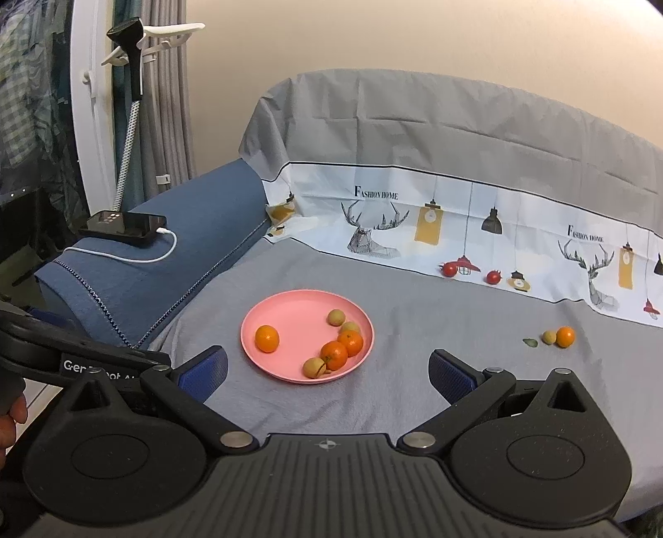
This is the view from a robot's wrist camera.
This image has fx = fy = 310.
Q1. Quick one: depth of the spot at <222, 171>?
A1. 72.4 cm.

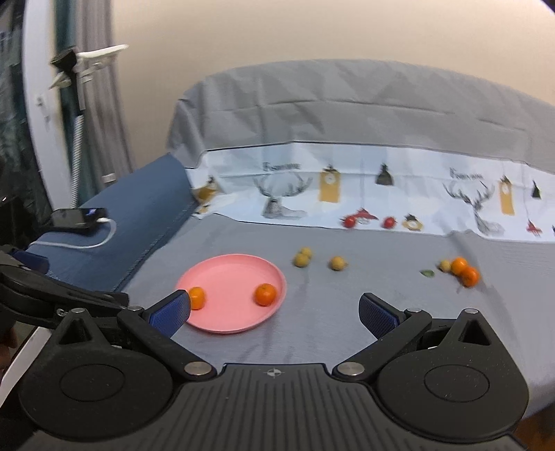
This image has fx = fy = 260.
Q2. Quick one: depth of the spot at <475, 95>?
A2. 58.5 cm.

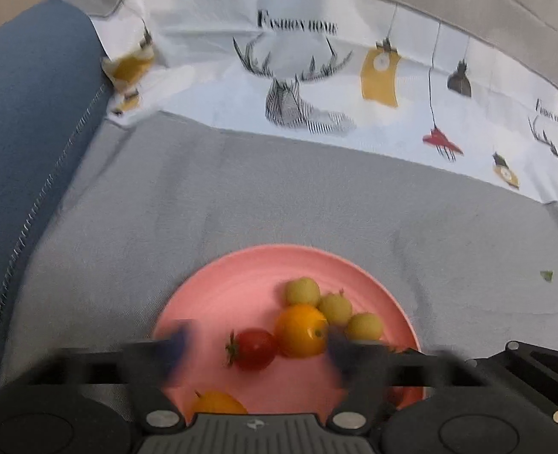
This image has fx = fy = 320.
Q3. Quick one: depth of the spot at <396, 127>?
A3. 43.5 cm.

